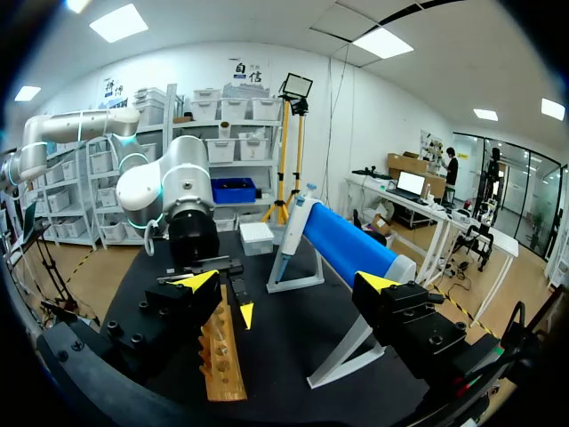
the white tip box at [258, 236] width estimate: 11.0 centimeters
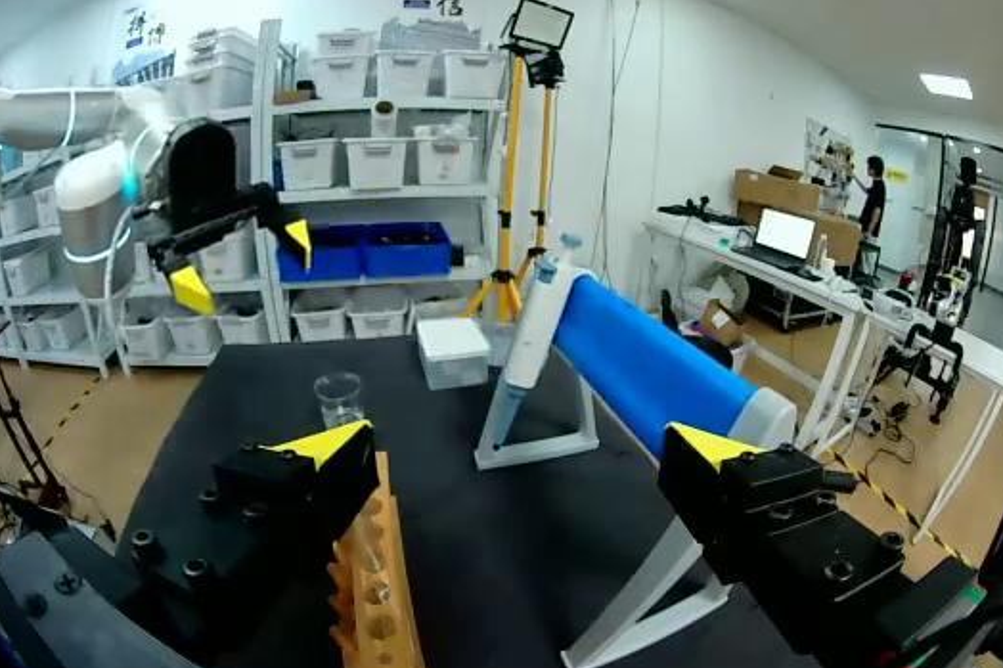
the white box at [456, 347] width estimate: 10.7 centimeters
